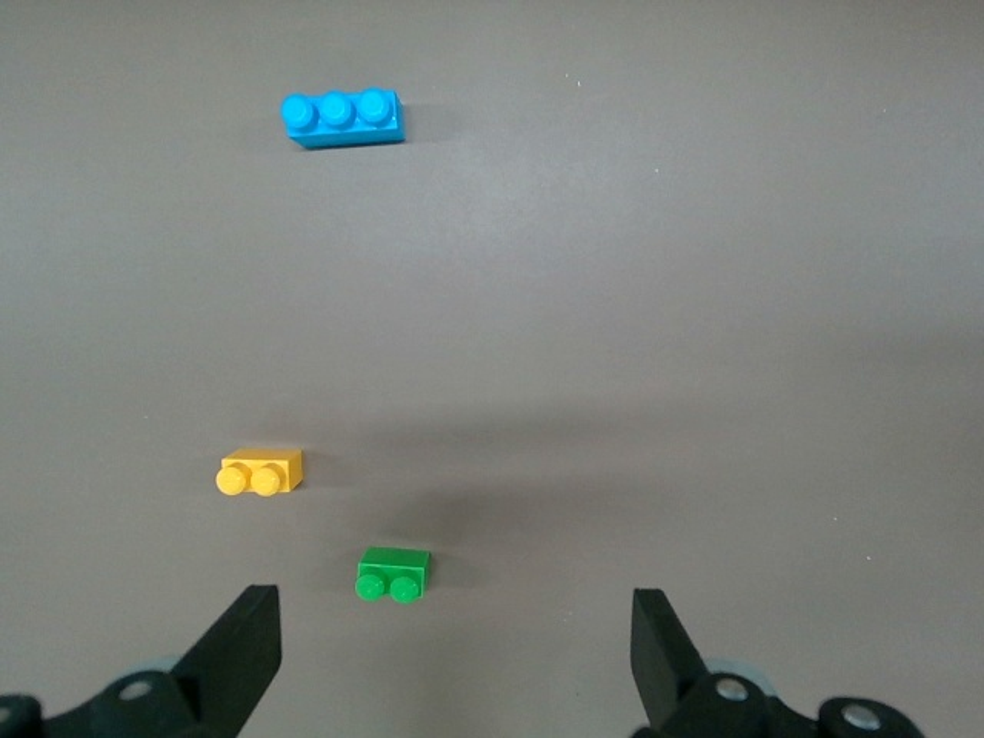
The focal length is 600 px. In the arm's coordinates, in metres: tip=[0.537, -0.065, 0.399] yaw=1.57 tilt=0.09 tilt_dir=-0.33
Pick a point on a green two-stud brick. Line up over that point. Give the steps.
Green two-stud brick: pixel (395, 575)
Going straight down, the gripper lands at: (498, 366)
Error right in the picture ≈ -0.098 m
Error up in the picture ≈ -0.187 m
Picture right, in the arm's axes = (cos(yaw), sin(yaw)) = (cos(1.57), sin(1.57)) = (0.001, 1.000)
Picture up, in the arm's axes = (-sin(yaw), cos(yaw)) = (-1.000, 0.001)
Move = error right × picture right + error up × picture up = -0.098 × (0.001, 1.000) + (-0.187) × (-1.000, 0.001) = (0.187, -0.098) m
Target = tip + move = (0.537, -0.065) + (0.187, -0.098) = (0.724, -0.163) m
Distance to move = √(0.187² + (-0.098)²) = 0.211 m
Lined up before moving (within 0.02 m)? 0.211 ≥ 0.02, so no
